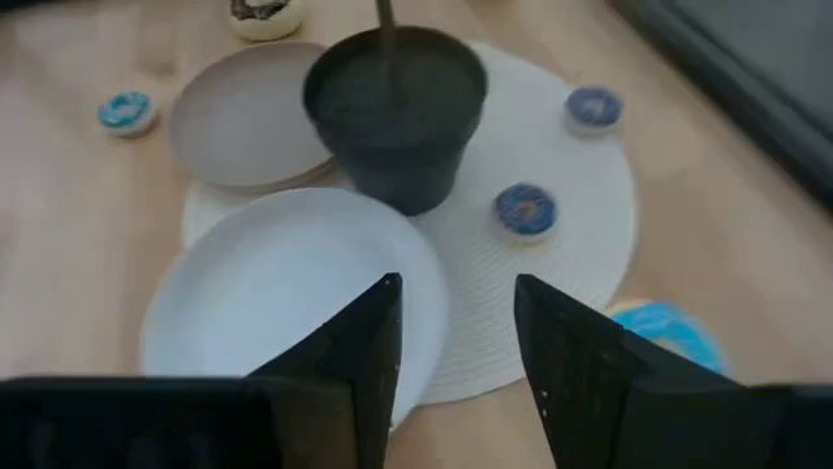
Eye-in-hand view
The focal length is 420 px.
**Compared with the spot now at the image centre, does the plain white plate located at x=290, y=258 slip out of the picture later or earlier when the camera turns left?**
later

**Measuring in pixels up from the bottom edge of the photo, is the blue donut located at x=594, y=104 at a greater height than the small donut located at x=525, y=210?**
yes

